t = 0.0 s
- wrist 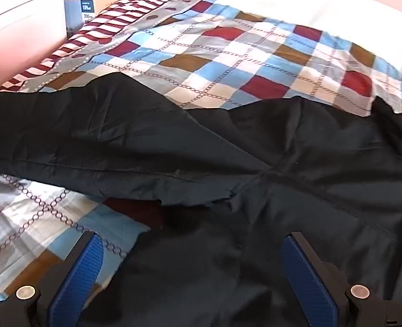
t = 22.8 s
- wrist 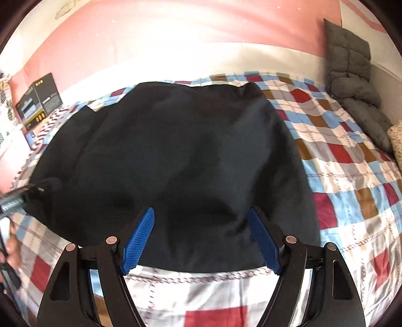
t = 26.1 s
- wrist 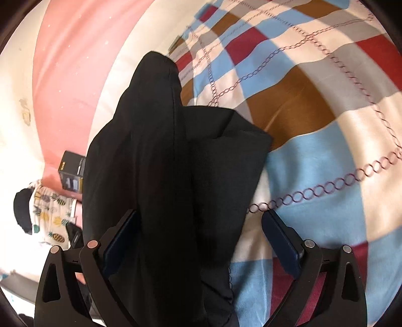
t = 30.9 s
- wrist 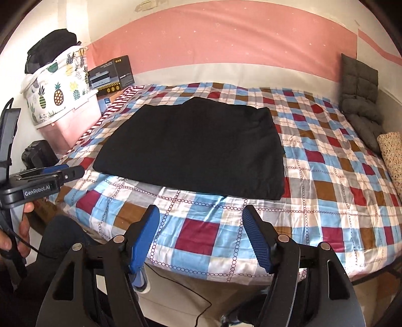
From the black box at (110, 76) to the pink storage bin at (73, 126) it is 46 cm.
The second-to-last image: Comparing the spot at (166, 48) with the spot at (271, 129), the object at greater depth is the spot at (166, 48).
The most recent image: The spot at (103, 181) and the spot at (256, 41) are 103 cm apart.
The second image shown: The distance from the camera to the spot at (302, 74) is 52 cm.
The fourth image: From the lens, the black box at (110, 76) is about 83 cm away.
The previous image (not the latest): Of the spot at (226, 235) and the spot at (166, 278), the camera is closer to the spot at (166, 278).
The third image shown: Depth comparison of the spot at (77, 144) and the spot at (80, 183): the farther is the spot at (80, 183).
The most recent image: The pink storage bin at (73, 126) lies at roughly 66 cm from the camera.
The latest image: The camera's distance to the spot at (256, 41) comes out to 63 cm.
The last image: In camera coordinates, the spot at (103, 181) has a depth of 37 cm.
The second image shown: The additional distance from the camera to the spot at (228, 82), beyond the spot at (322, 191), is 34 cm.
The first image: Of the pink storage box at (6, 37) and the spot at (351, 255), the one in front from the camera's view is the spot at (351, 255).
